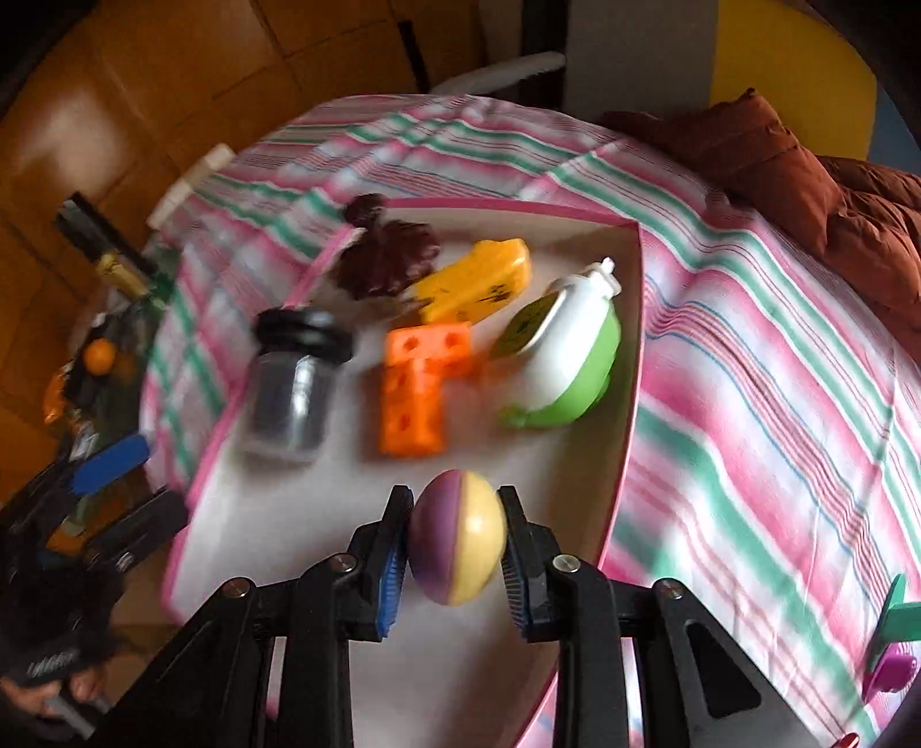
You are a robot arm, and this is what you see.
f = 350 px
How wide is the purple-and-yellow egg-shaped toy located at (458,538), so I know how far to open the claw? Tell me briefly.
About 28 mm, judging by the image.
Which one's further back, the tray located at (625,403) or the purple-and-yellow egg-shaped toy located at (458,538)? Tell me briefly.
Probably the tray.
Estimate how far the purple-and-yellow egg-shaped toy located at (458,538) lies from the tray located at (625,403) in the physical scene. Tell me briefly.
89 mm
